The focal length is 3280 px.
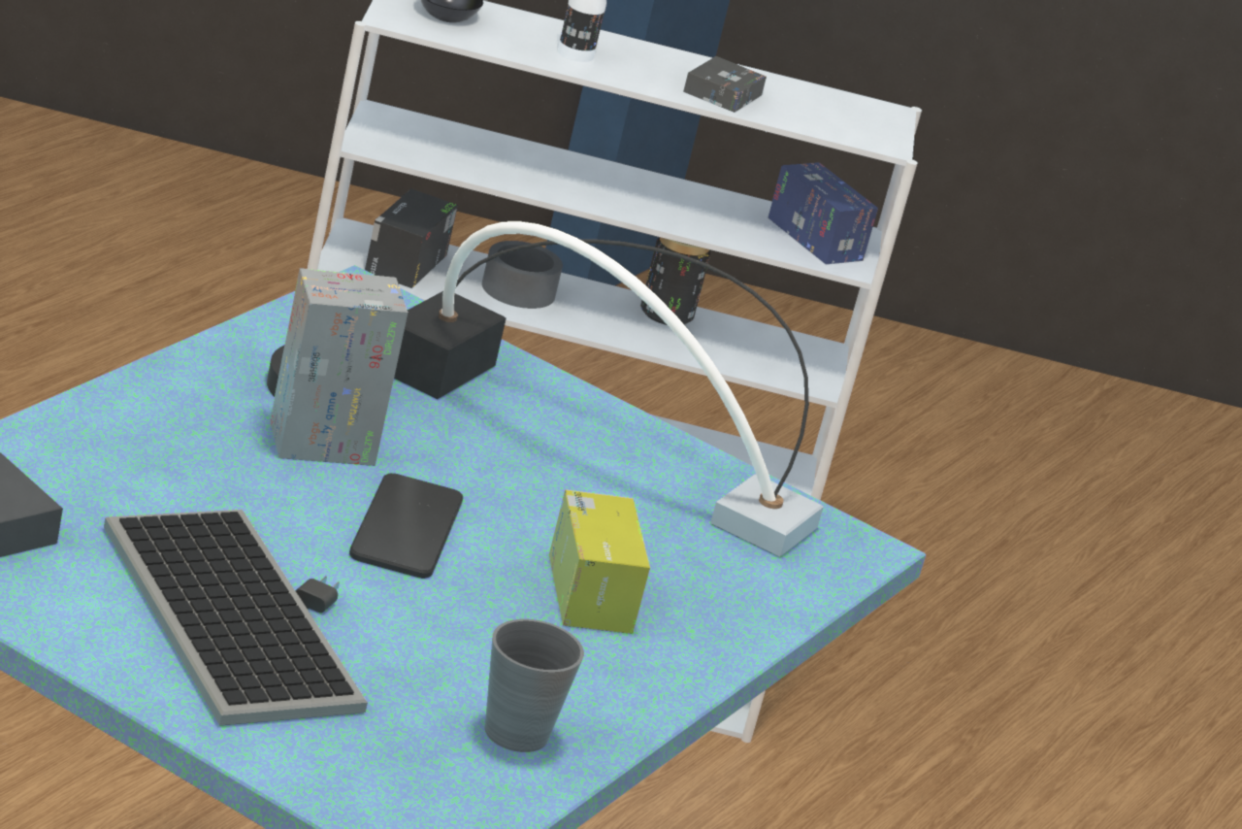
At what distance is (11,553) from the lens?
2.823 meters

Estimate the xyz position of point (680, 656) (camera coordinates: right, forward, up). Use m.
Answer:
(0.053, 2.919, -0.215)

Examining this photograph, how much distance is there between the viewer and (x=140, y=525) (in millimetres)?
2880

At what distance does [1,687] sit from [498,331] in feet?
3.991

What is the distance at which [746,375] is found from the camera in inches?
167.44

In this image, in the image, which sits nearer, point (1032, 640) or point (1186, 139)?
point (1032, 640)

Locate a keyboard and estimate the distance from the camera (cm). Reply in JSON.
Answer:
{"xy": [234, 617], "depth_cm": 278.4}

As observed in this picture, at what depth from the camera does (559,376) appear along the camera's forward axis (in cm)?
333.8

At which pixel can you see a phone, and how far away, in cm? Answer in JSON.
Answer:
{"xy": [407, 525], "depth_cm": 299.7}

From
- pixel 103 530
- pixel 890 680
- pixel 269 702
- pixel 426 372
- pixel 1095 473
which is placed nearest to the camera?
pixel 269 702

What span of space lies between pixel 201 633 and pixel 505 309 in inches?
61.43

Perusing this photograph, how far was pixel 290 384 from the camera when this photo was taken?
9.985 feet

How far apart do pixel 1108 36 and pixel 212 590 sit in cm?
301.5

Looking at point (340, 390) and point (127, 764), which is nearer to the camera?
point (340, 390)

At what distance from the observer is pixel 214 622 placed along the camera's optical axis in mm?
2772

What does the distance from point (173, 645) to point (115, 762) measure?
1416mm

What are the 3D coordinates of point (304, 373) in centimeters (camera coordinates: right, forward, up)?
(-29.2, 302.7, 3.8)

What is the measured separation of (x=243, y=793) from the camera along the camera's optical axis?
2613 mm

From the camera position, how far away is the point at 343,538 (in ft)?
9.743
